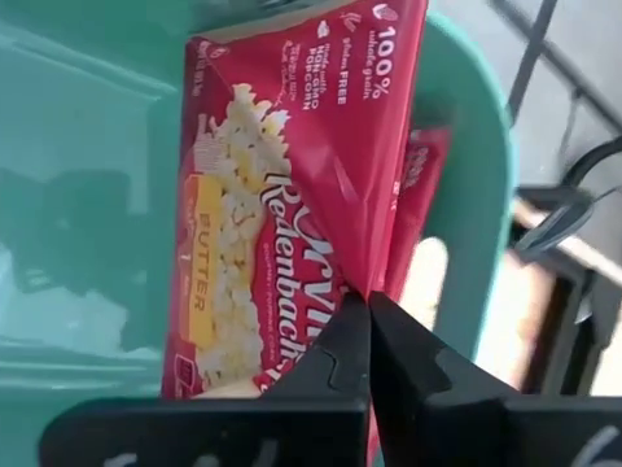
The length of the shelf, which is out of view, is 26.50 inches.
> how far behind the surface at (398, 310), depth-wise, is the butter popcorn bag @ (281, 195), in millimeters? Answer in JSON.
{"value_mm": 27}
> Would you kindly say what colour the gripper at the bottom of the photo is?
The gripper is black.
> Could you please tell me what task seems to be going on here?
The gripper seems to be handling a bag of popcorn in a green container.
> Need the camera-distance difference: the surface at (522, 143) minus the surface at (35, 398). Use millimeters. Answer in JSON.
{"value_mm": 1352}
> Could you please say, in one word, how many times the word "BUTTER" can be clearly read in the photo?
One
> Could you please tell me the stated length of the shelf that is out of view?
26.50 inches
